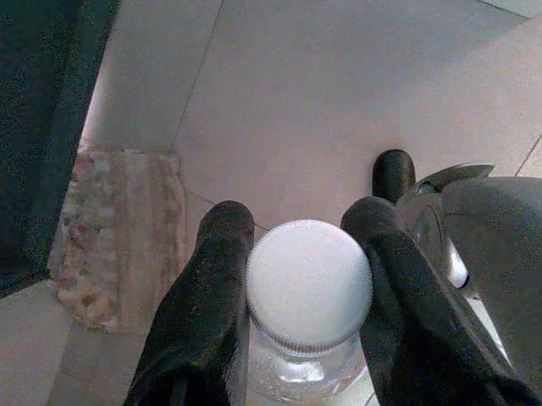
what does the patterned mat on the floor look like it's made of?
it looks like it's made of fabric.
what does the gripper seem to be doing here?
holding a clear container
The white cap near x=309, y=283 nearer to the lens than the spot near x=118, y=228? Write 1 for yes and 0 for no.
1
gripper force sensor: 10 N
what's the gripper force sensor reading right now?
it's reading 10 N.
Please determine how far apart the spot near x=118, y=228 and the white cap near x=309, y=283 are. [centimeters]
68.3
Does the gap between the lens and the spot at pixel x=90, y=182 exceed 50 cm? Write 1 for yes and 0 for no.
1
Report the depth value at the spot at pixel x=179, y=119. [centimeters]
64.5
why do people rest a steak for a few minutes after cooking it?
resting helps the meat hold on to its juices when you cut it.
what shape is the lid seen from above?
it's round, like a circle.
